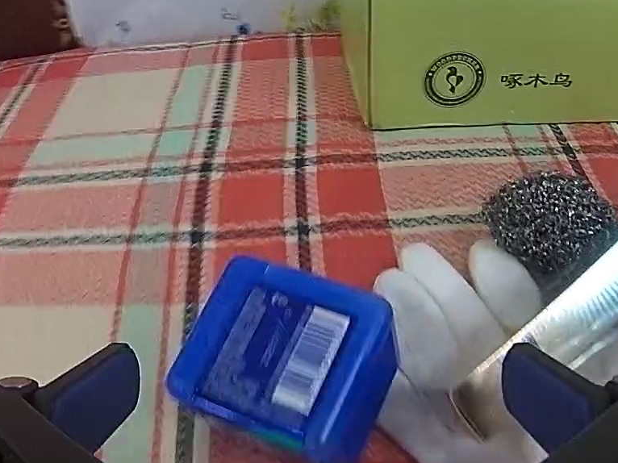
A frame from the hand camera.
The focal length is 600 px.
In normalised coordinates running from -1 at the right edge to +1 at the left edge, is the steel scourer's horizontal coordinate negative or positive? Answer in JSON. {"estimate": "negative"}
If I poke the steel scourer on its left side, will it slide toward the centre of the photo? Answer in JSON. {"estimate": "no"}
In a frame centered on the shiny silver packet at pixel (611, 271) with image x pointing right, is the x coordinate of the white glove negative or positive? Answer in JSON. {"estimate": "negative"}
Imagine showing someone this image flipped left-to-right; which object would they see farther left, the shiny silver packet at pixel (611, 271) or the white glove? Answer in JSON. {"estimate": "the shiny silver packet"}
